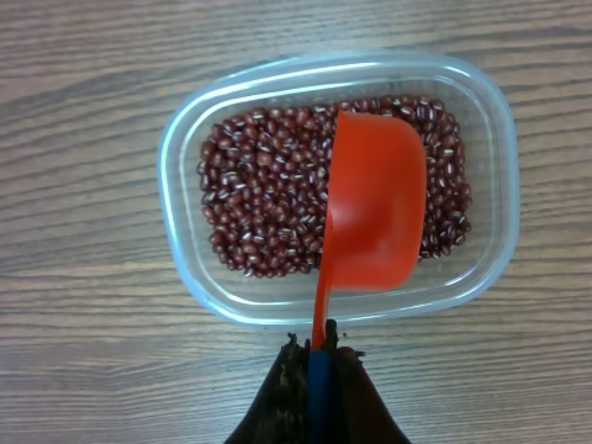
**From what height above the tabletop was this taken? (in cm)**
The camera is at 25.1 cm.

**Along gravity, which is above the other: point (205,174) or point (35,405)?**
Point (205,174) is higher.

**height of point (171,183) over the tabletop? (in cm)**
It's 7.2 cm up.

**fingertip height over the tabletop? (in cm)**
I'd estimate 16.4 cm.

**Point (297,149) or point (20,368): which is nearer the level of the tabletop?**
It's point (20,368).

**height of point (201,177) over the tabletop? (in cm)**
It's 5.4 cm up.

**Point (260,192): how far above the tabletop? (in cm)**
It's 4.3 cm up.

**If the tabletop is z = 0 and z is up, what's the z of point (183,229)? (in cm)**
Its height is 7.0 cm.

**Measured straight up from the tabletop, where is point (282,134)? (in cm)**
Its height is 4.0 cm.

